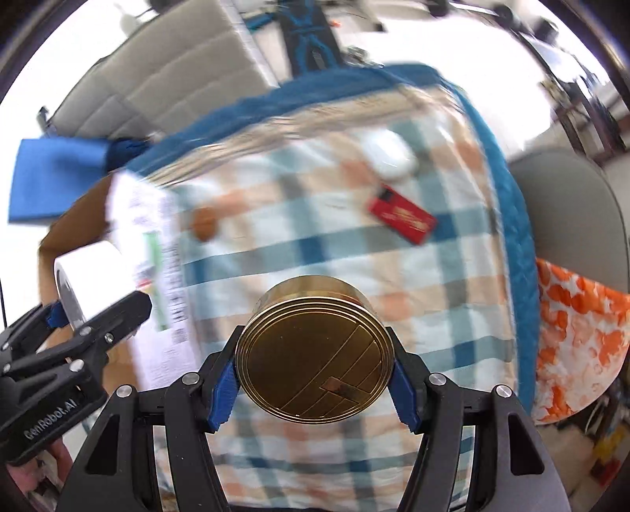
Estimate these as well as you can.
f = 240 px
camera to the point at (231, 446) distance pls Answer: 9.9 inches
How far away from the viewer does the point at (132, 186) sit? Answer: 7.2 inches
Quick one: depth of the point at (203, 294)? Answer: 10.0 inches
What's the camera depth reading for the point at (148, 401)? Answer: 2.4 inches
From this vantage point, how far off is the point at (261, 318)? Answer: 3.4 inches
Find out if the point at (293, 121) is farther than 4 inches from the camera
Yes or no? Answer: yes
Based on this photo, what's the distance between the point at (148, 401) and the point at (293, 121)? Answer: 10.3 inches
